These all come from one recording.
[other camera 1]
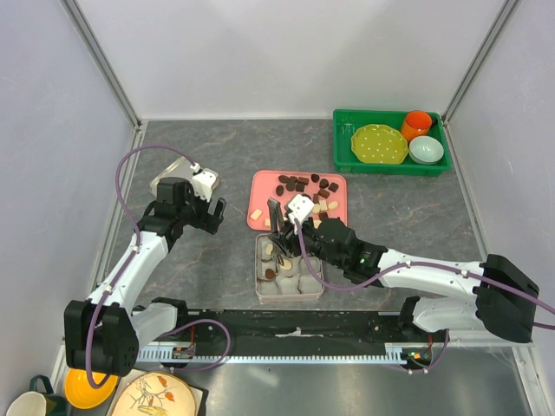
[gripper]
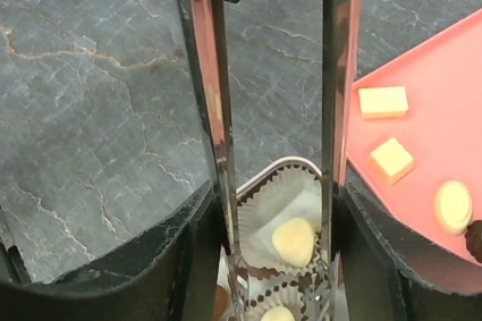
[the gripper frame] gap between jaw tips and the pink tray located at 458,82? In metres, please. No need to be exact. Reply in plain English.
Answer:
roughly 0.26 metres
